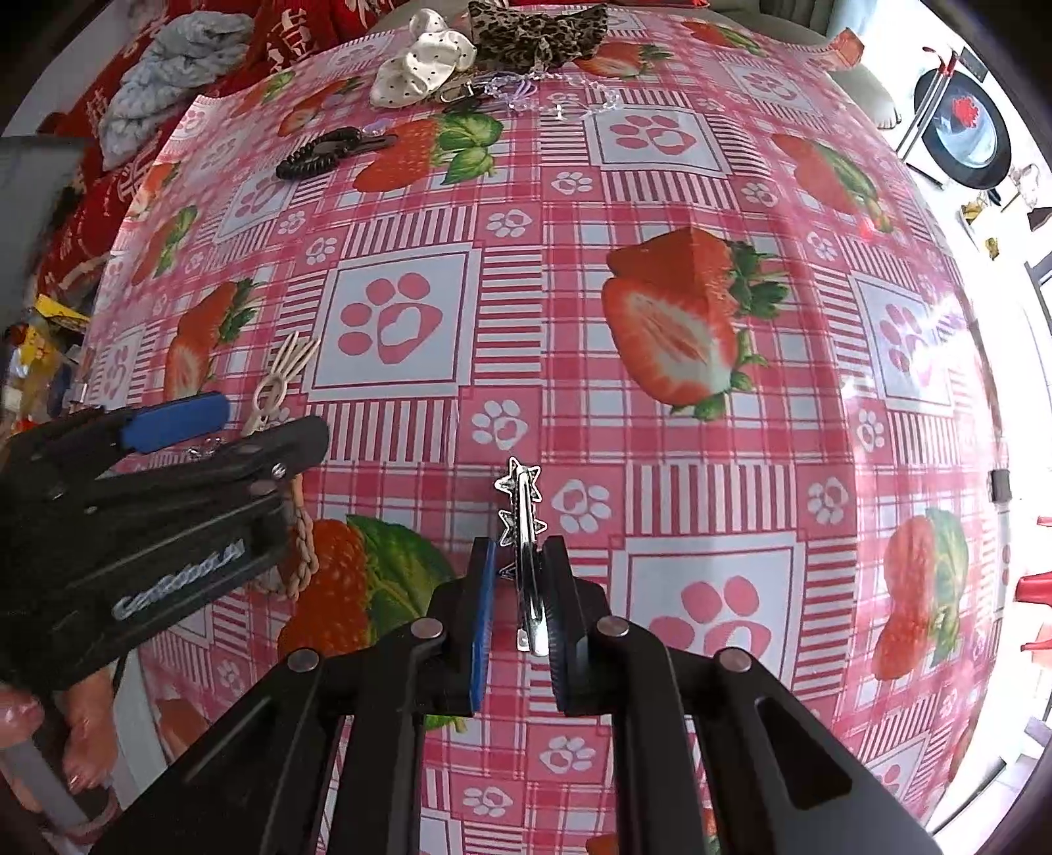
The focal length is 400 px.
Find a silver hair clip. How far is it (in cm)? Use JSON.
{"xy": [524, 527], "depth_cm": 12.5}
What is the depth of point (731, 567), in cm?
11.9
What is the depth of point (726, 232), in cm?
14.4
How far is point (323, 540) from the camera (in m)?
0.140
